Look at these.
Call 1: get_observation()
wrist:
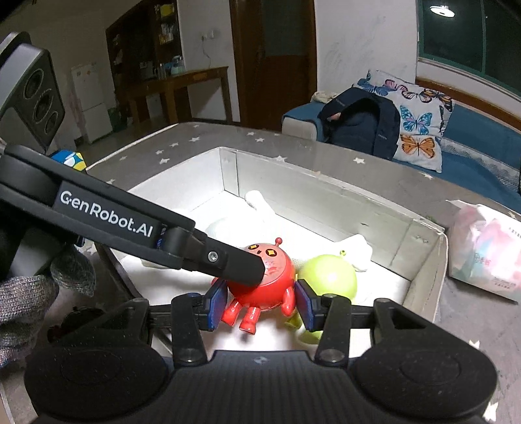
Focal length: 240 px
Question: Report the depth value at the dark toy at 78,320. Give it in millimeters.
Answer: 141

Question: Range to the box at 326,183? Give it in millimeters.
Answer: 225

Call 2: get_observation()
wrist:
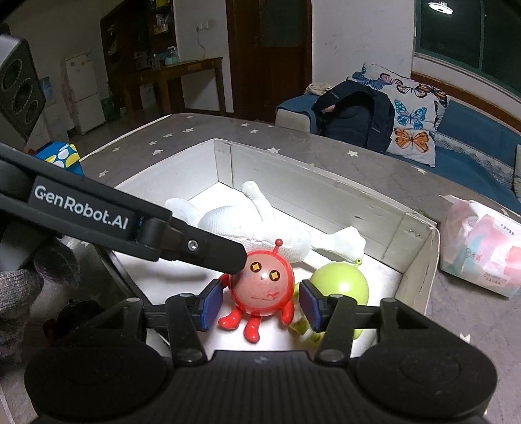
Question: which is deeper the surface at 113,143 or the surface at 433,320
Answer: surface at 113,143

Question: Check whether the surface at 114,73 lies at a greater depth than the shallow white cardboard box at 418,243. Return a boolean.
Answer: True

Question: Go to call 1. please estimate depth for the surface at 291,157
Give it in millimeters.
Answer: 430

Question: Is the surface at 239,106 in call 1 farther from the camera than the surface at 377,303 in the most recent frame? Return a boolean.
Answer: True

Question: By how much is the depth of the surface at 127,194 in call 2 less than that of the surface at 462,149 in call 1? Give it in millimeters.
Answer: 1027

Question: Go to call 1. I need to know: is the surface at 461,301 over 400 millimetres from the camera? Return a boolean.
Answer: False

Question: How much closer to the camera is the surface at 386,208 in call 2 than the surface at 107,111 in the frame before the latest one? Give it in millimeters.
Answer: 3089

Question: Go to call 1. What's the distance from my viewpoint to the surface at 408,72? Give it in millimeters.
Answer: 1221

